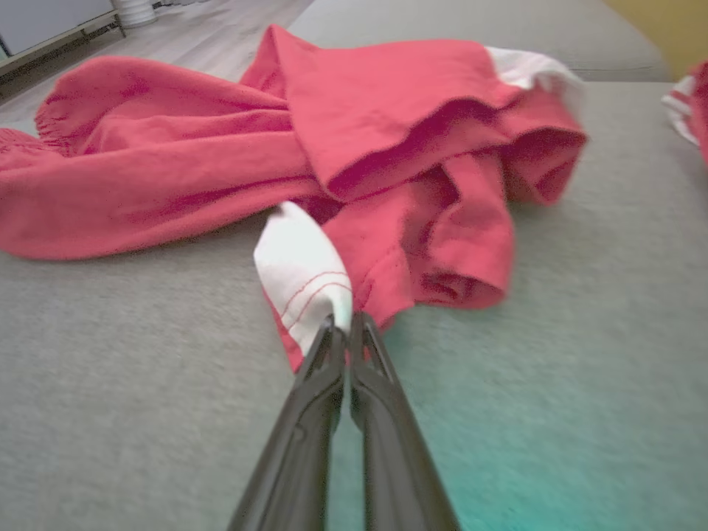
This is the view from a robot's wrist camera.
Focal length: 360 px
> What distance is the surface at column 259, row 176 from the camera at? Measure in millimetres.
About 151 mm.
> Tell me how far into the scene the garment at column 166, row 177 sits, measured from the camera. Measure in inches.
5.9 in.
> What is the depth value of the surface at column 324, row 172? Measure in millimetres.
126 mm or so.
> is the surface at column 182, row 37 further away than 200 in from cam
nope
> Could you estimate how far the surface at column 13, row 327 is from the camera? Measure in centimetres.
14.2 cm, roughly.
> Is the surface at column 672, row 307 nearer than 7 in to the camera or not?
yep
